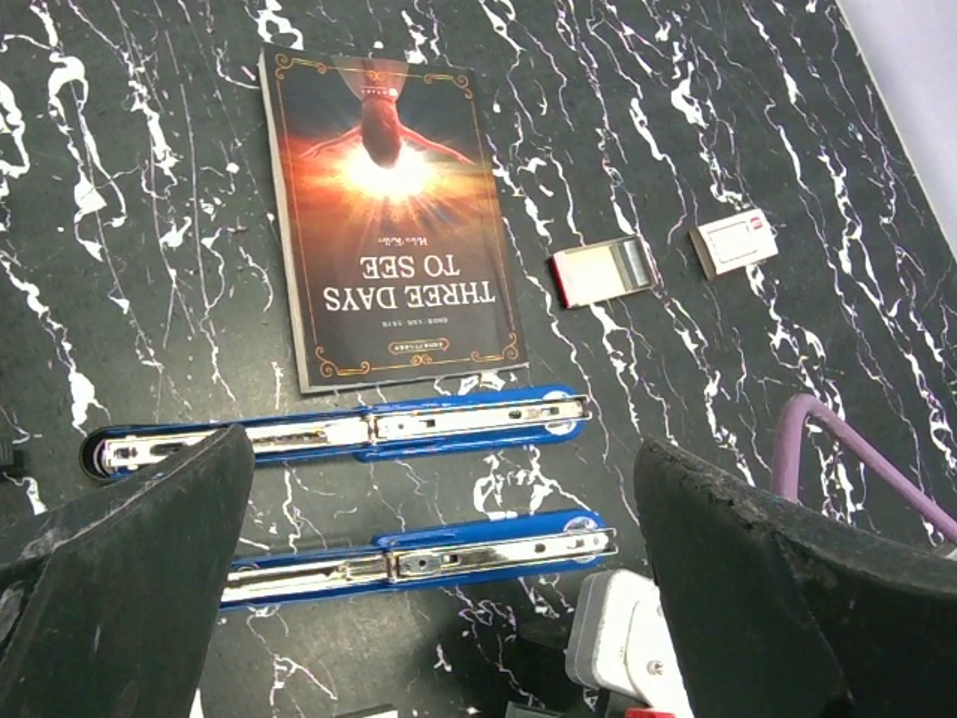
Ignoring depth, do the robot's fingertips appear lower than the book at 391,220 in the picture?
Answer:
Yes.
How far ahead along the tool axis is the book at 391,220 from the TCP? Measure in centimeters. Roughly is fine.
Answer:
24 cm.
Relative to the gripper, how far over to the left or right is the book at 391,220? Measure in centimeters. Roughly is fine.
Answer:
3 cm left.
